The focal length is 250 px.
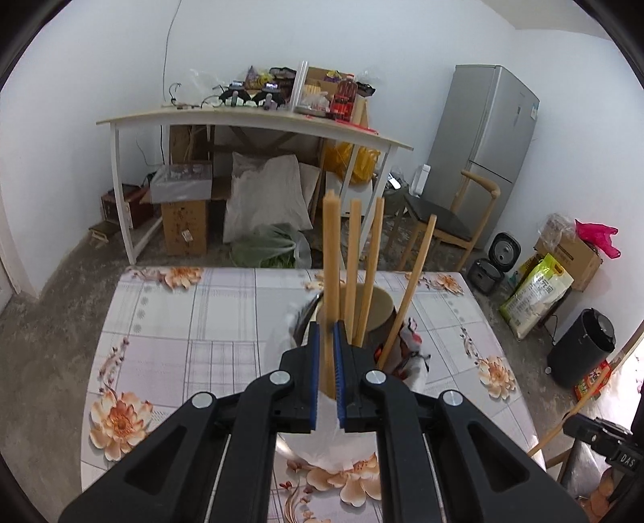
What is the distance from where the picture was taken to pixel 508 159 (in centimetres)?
142.9

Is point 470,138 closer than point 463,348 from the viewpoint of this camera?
No

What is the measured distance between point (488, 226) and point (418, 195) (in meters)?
0.725

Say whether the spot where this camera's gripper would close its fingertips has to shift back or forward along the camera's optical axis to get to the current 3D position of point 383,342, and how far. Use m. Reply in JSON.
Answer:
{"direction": "forward", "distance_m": 0.055}

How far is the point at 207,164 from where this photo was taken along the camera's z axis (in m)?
1.106

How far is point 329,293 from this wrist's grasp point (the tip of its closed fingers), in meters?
0.029

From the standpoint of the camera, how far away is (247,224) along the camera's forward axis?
4.192 feet

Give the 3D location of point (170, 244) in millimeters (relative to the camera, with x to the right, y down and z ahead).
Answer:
(-757, -134, 1067)

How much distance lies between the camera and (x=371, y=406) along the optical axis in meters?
0.068

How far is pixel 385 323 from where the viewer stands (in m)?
0.180

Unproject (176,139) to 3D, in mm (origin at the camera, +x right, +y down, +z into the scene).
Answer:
(-909, -821, 1191)

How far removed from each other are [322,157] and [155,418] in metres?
1.548

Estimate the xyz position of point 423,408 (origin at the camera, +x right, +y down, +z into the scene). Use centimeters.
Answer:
(3.3, 4.5, 6.8)

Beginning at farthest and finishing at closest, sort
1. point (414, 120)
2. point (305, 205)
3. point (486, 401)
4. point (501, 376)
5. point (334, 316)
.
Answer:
point (414, 120) → point (305, 205) → point (501, 376) → point (486, 401) → point (334, 316)

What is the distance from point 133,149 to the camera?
4.278 feet

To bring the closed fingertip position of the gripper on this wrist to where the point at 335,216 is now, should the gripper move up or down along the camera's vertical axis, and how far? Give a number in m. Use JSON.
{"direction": "up", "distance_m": 0.056}

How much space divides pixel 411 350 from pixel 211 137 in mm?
2049

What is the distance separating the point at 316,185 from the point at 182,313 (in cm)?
133.5

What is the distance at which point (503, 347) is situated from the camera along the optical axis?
1080mm

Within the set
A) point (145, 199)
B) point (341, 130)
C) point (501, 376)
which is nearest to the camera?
point (501, 376)

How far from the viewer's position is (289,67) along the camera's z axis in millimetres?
1431

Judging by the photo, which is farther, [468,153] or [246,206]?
[468,153]

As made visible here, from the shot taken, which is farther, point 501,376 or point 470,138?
point 470,138

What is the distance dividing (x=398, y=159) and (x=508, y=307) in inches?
60.19

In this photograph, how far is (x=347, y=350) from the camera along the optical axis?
0.097 meters

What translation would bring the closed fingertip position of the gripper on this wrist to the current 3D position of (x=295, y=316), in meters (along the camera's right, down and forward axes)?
(-0.017, -0.005, 0.030)

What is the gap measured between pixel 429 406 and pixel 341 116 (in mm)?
1271
